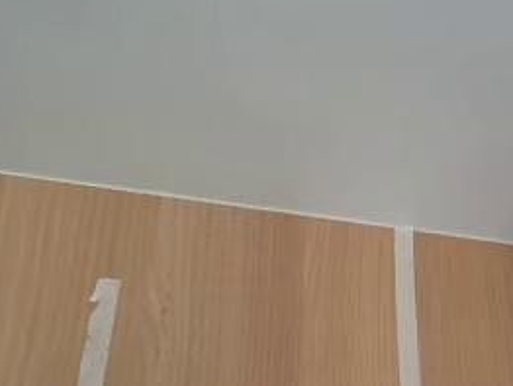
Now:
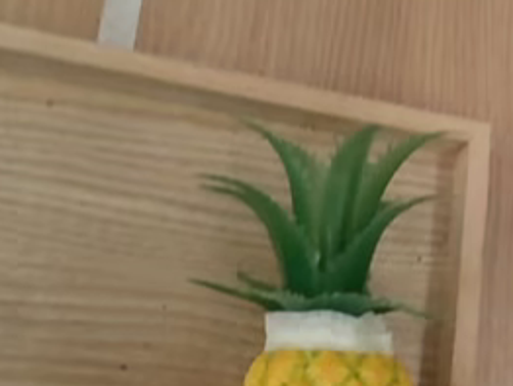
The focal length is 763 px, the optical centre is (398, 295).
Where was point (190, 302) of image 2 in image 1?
out of view
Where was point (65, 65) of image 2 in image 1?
out of view
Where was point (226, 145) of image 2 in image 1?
out of view
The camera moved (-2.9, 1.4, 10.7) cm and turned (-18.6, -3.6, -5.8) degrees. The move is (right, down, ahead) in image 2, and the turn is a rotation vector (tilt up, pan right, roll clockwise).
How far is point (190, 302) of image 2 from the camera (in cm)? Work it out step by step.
Same point in image 1: out of view, so can't triangulate
Estimated depth ≈ 24.4 cm
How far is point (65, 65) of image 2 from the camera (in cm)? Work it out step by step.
Same point in image 1: out of view, so can't triangulate
Estimated depth ≈ 23.6 cm
